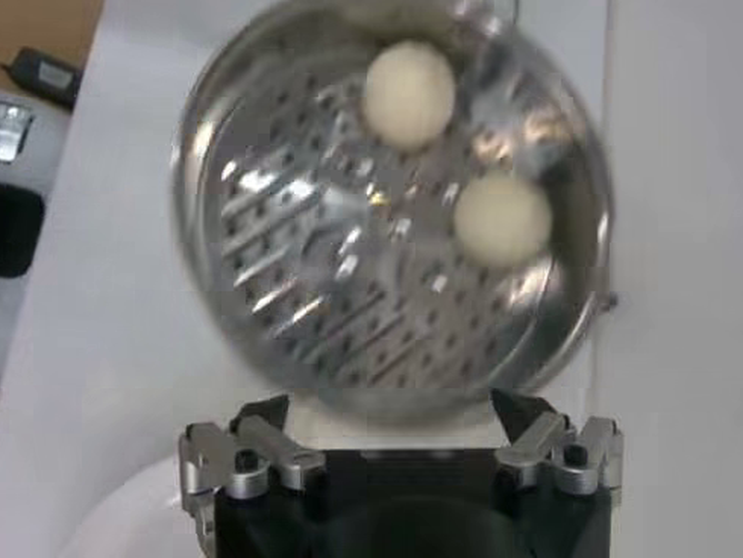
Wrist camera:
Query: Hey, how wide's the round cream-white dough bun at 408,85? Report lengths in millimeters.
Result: 69
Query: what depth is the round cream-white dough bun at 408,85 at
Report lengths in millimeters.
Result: 361
